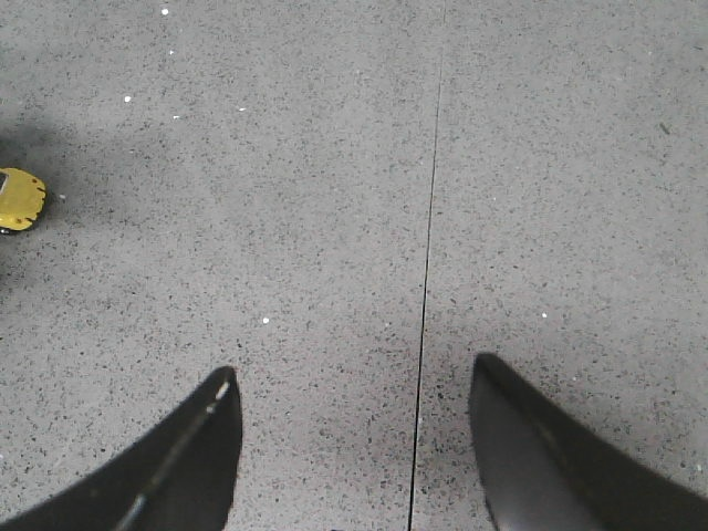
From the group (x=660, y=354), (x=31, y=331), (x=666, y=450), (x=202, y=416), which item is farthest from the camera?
(x=31, y=331)

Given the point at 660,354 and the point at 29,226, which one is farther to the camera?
the point at 29,226

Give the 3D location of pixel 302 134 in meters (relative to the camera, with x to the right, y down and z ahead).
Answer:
(-0.038, -0.093, 0.427)

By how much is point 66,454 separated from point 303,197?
0.742 feet

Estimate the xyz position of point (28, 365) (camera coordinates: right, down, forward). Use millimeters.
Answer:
(-213, 74, 363)

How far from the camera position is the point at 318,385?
348 millimetres

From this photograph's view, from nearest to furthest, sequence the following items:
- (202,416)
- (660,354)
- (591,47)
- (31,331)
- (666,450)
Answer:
(202,416) < (666,450) < (660,354) < (31,331) < (591,47)

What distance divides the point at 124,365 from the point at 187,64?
0.253 meters

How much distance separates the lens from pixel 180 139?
43.0cm

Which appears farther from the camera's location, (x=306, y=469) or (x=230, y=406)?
(x=306, y=469)

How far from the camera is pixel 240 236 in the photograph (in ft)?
1.292

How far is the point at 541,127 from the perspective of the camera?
41.9cm

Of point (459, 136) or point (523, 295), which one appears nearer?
point (523, 295)

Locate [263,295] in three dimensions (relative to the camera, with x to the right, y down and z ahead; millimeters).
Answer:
(-60, 30, 374)

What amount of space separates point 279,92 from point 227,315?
19.0cm

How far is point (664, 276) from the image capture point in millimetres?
367

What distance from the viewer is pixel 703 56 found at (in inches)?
17.27

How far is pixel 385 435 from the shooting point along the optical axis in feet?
1.098

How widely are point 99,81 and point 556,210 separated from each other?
380mm

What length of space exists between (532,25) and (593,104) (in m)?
0.090

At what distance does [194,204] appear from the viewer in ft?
1.333

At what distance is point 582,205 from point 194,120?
303mm

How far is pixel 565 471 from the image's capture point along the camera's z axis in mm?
72
